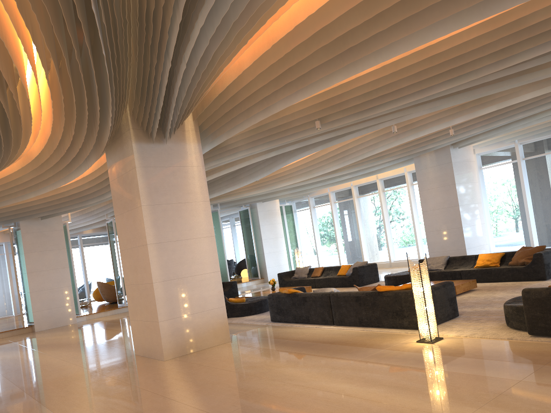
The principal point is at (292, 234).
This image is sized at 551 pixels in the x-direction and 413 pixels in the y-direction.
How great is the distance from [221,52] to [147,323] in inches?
184

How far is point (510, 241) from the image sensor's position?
1515 centimetres

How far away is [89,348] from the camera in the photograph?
33.1 feet

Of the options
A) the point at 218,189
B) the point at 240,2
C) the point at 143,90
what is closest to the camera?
the point at 240,2

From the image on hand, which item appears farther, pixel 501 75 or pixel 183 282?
pixel 183 282

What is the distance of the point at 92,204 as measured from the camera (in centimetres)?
1394

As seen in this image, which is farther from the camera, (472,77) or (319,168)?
(319,168)

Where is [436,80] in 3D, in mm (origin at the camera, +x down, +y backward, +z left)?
(-2311, -7174, -2174)

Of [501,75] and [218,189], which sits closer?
[501,75]

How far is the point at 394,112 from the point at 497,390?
18.7ft

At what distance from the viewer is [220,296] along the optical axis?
8.35 m

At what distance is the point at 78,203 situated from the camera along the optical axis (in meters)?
13.8

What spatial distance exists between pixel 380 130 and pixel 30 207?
10342 millimetres

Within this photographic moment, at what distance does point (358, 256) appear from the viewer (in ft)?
66.4

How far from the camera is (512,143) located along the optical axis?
47.8ft

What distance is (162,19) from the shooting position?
14.8 feet

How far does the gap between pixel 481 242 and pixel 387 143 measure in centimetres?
471

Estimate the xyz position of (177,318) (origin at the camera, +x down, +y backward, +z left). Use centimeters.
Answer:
(137, -780, 187)

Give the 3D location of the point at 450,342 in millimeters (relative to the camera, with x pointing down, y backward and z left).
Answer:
(1373, -6050, -2004)

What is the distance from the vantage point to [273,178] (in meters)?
15.9

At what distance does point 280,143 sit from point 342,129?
1.25 metres

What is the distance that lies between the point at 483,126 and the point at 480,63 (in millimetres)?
4949

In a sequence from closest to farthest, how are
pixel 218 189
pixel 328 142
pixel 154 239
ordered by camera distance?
pixel 154 239, pixel 328 142, pixel 218 189
